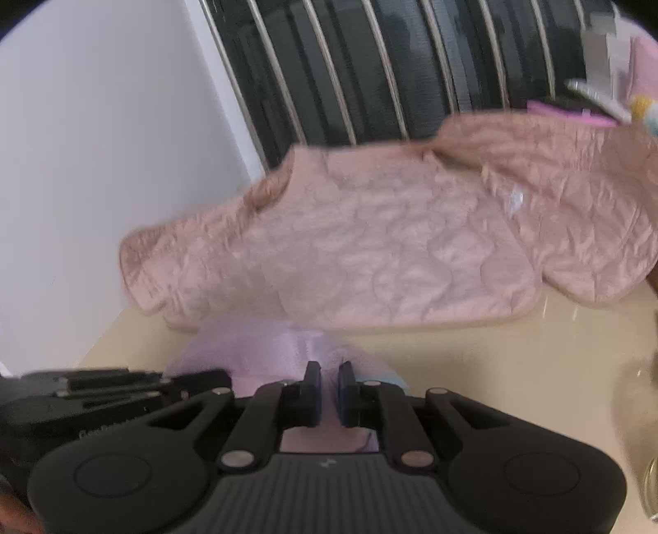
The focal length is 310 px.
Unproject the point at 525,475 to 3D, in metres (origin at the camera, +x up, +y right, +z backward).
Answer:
(-0.034, 0.037, -0.042)

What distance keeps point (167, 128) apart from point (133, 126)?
11.2 centimetres

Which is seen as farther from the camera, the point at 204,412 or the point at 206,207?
the point at 206,207

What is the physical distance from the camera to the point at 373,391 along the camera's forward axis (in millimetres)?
102

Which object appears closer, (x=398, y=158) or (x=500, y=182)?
(x=500, y=182)

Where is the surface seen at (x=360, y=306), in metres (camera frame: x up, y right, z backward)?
(-0.009, 0.030, -0.322)

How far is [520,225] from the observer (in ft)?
1.111

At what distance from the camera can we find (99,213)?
481 mm

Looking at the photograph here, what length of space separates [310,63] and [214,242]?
1.873 feet

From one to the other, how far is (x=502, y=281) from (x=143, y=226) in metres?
0.694

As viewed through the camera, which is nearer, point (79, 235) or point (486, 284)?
point (486, 284)

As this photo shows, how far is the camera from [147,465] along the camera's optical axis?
0.148 ft

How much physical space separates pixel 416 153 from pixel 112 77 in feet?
2.464

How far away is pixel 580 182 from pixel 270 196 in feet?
2.066

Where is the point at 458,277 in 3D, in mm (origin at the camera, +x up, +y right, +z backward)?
(23, 138, -315)

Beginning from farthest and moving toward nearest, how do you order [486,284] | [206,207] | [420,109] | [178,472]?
[206,207], [420,109], [486,284], [178,472]

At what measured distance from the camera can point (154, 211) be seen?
62.0 centimetres

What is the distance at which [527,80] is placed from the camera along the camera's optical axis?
479 mm

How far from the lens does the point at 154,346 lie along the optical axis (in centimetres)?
39.4

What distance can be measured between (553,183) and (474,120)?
18.0 centimetres

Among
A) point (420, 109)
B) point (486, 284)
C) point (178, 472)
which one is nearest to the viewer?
point (178, 472)

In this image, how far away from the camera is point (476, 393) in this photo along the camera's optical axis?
21.6 cm

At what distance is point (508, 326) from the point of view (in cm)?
25.3
